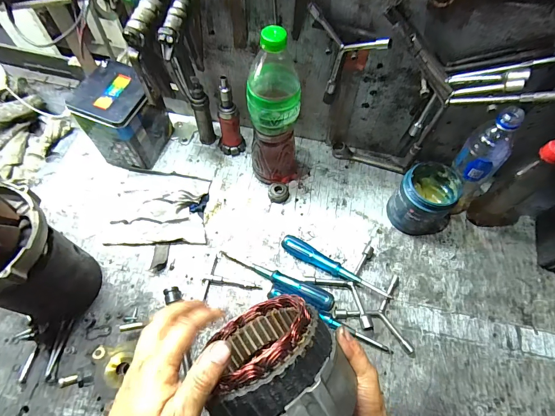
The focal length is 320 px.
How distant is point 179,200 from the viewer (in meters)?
0.570

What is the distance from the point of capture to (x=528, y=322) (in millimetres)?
487

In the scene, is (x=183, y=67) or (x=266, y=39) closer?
(x=266, y=39)

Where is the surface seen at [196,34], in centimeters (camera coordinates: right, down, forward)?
(-11.9, -25.3, 49.1)

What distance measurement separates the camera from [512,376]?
1.471 feet

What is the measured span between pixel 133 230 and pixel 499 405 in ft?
2.057

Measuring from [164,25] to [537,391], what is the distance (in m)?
0.727

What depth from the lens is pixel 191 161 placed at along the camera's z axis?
633 millimetres

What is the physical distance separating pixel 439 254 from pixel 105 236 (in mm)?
581

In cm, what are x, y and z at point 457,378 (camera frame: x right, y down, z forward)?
(26.9, 25.6, 44.5)

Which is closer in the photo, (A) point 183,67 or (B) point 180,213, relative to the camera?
(A) point 183,67

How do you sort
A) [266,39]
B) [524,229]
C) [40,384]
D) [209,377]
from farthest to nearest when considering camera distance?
[524,229] → [40,384] → [266,39] → [209,377]

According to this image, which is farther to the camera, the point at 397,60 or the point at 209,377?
the point at 397,60

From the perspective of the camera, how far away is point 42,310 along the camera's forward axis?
1.367 ft

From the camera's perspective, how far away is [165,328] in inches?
11.41

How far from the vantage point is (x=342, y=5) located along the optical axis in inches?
17.11

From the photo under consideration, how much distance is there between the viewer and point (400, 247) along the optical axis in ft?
1.803

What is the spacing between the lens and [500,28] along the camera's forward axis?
1.333 ft

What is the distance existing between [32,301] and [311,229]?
40.8cm

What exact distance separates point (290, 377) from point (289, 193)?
389 millimetres

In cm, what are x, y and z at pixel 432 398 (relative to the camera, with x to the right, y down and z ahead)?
(22.6, 27.7, 43.1)

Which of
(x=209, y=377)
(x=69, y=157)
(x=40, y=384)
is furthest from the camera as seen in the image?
(x=69, y=157)

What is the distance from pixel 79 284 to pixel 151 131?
0.291 meters
